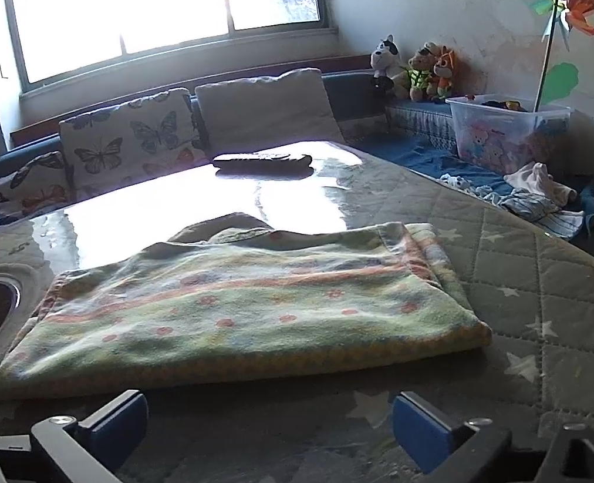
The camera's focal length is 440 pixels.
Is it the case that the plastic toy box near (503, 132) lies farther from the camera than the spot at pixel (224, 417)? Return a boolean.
true

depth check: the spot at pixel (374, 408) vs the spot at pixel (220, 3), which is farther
the spot at pixel (220, 3)

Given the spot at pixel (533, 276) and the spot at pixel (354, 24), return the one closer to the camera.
the spot at pixel (533, 276)

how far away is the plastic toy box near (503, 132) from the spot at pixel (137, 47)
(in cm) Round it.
about 227 centimetres

